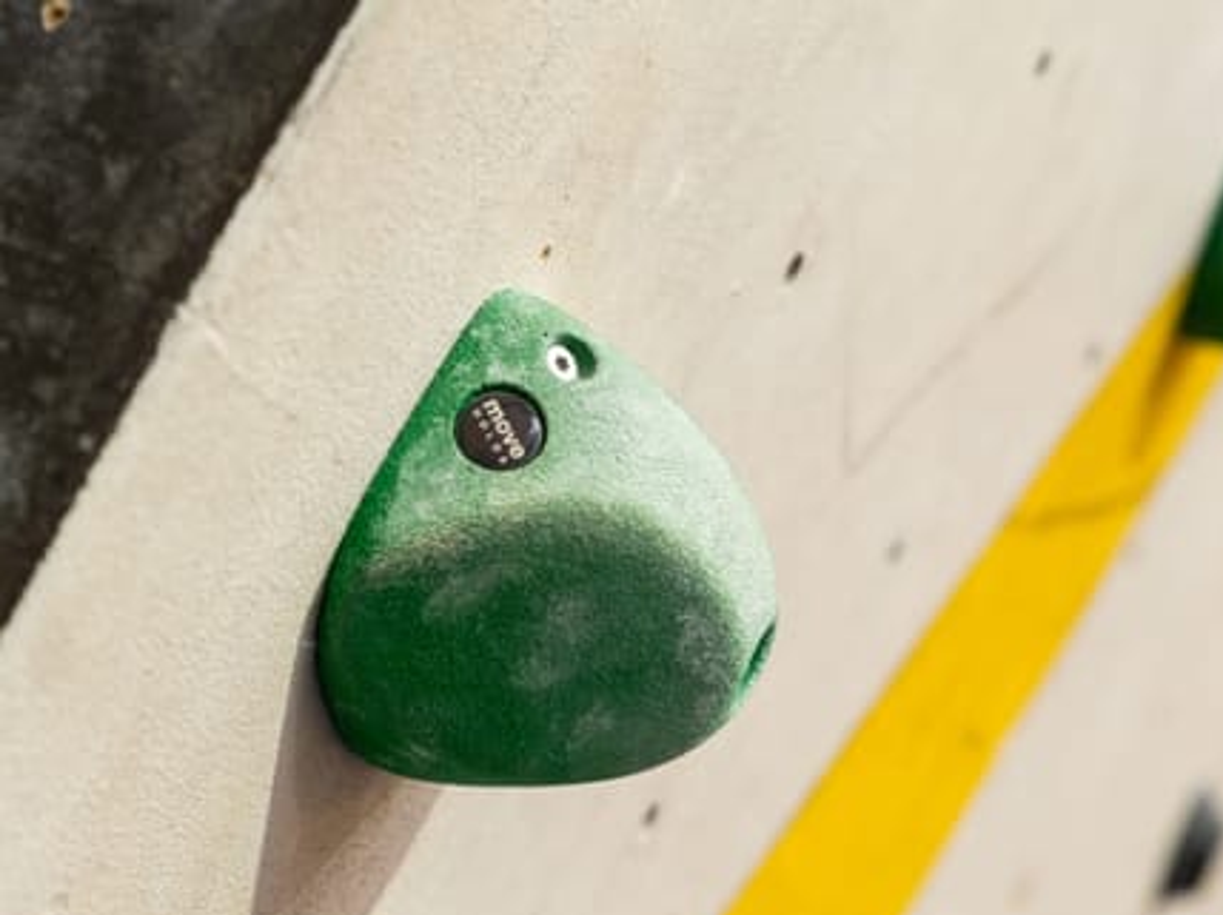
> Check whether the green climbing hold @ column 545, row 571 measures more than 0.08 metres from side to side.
Yes
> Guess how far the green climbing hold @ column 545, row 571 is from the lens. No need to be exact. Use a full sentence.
The green climbing hold @ column 545, row 571 has a depth from the camera of 1.4 metres.
